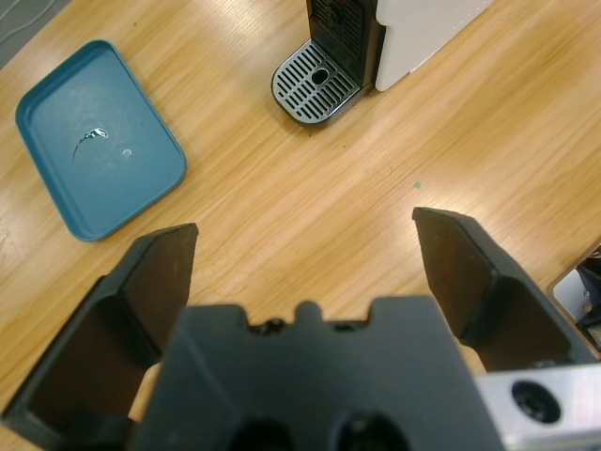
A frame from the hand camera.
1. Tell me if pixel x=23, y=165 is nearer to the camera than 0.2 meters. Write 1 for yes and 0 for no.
0
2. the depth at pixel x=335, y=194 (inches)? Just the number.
12.6
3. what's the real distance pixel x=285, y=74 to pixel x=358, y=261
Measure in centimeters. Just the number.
22.3
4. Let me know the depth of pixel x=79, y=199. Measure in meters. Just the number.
0.350
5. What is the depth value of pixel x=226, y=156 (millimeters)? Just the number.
336
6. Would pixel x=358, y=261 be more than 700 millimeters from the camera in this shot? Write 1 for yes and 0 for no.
0
